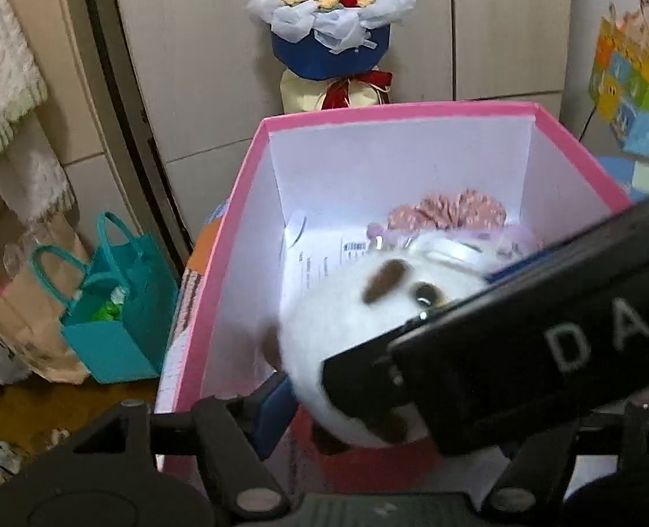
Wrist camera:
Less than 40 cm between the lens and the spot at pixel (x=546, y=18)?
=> no
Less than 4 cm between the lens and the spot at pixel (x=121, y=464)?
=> no
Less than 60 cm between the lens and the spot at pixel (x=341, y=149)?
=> yes
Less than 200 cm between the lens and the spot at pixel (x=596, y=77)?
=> yes
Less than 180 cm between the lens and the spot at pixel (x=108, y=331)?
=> yes
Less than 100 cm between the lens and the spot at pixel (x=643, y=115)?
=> yes
